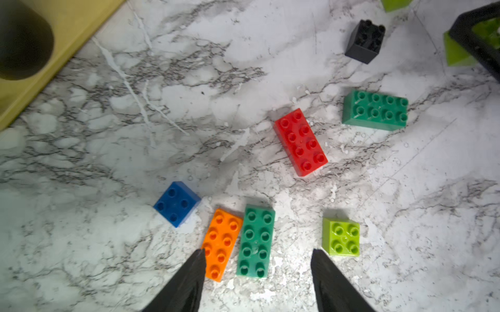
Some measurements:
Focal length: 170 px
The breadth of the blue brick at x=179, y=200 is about 3.1 cm.
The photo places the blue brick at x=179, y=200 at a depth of 17.0 cm.
